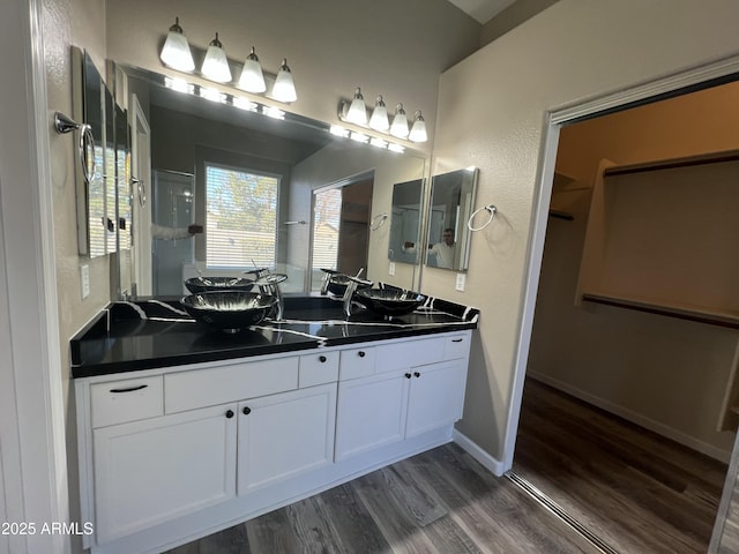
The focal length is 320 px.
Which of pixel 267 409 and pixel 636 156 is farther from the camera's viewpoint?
pixel 636 156

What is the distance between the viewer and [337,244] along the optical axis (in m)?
2.30

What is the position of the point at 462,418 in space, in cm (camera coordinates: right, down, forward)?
(64, 98, 221)

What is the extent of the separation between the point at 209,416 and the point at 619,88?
2268 mm

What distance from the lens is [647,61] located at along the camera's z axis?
1332mm

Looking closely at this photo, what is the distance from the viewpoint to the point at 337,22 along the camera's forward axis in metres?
1.90

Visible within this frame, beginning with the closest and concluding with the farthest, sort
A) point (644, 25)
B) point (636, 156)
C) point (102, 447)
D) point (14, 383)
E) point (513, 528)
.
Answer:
1. point (14, 383)
2. point (102, 447)
3. point (644, 25)
4. point (513, 528)
5. point (636, 156)

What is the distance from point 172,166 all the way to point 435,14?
2022 millimetres

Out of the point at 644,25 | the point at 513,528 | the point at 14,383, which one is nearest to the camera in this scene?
the point at 14,383

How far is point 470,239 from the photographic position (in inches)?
83.8

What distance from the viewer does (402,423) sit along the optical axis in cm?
190

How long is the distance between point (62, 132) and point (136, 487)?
1.25 m

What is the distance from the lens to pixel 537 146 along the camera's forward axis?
1.74 m

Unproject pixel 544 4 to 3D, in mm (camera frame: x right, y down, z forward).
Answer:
(1090, -1702, 1987)

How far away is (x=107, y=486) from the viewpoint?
116 centimetres

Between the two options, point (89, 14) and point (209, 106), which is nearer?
point (89, 14)

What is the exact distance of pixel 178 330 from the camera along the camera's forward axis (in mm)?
1468

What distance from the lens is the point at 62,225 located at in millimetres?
969

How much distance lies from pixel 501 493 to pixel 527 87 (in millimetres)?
2299

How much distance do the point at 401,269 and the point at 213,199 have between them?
1.41 m

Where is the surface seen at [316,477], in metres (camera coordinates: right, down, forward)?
(-0.28, 1.08, 1.73)

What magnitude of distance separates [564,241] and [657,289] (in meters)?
0.82
